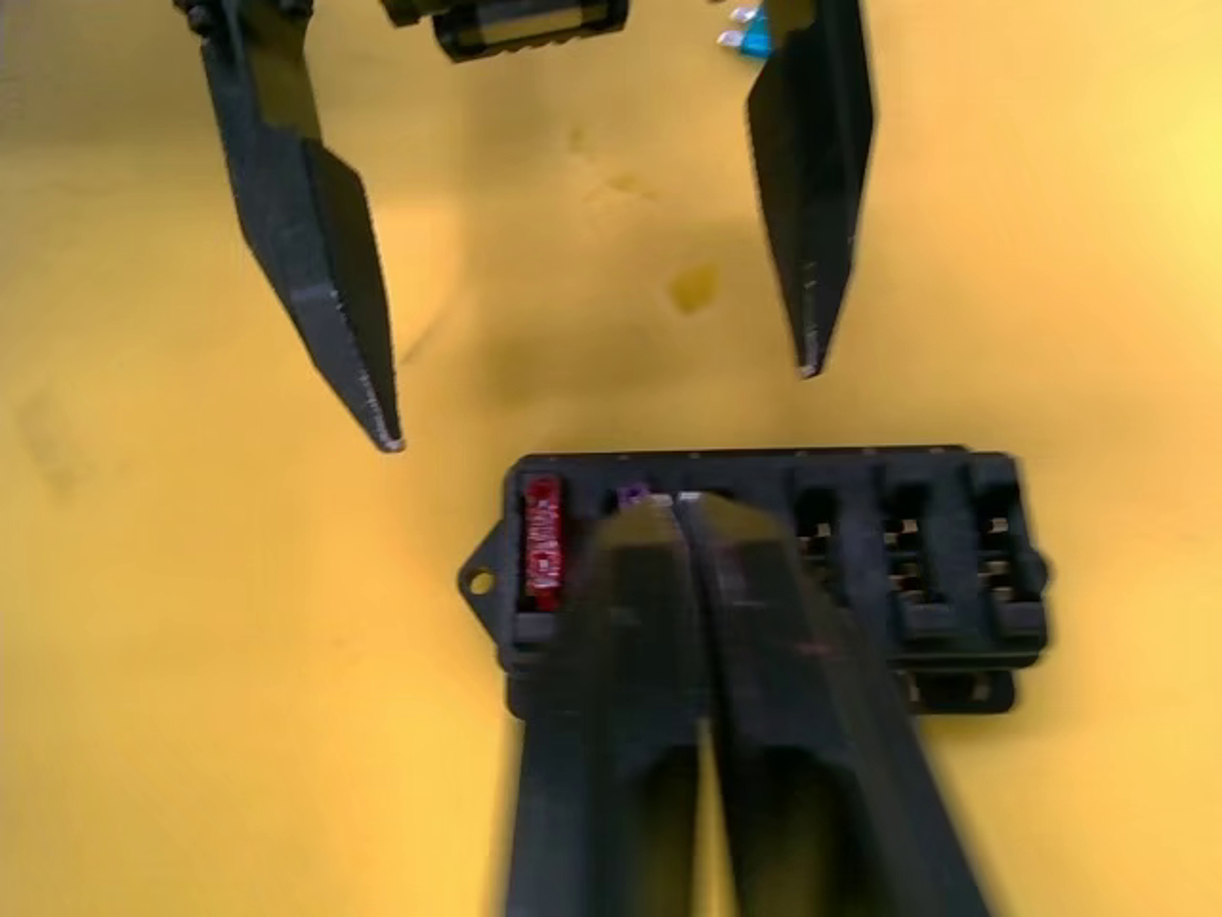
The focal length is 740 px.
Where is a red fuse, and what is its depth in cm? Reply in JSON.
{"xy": [545, 553], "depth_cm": 12.4}
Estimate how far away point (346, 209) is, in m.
0.121
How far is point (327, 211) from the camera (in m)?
0.115
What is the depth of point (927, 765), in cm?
6.1
